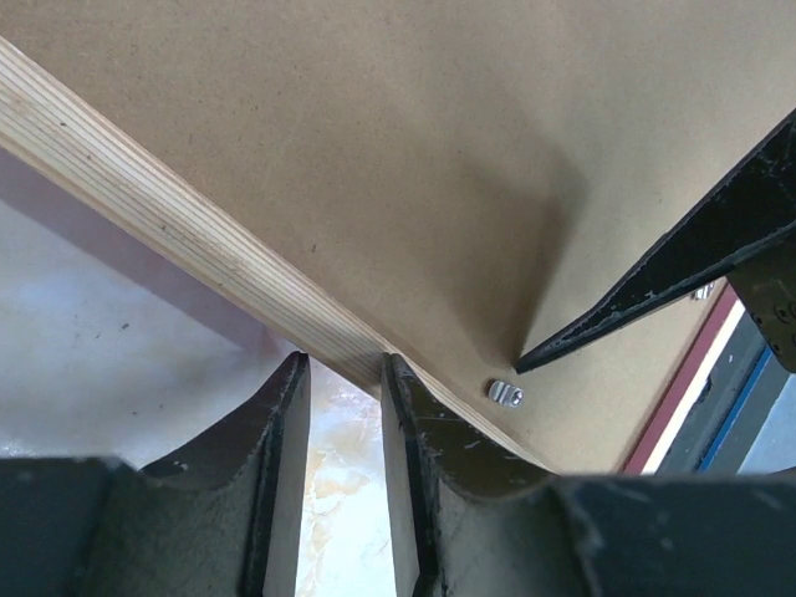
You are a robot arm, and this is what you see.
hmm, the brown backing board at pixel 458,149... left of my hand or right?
right
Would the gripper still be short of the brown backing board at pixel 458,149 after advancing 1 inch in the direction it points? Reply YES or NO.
YES
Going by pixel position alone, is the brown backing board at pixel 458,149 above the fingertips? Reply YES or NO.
YES
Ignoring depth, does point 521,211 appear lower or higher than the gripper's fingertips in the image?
higher
